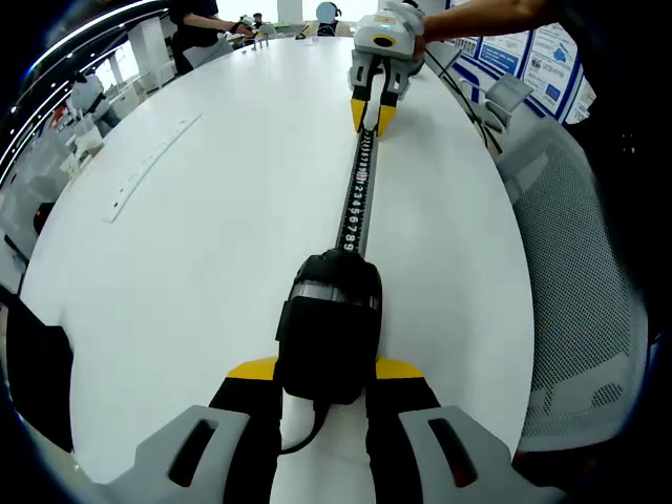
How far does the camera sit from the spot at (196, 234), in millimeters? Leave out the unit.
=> 215
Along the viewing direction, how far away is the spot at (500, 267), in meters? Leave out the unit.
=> 0.206
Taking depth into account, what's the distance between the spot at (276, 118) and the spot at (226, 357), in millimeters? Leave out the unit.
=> 369
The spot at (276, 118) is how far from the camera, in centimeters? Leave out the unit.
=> 32.8
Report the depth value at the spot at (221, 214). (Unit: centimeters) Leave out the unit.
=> 22.7
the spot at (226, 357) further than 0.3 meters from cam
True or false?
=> False
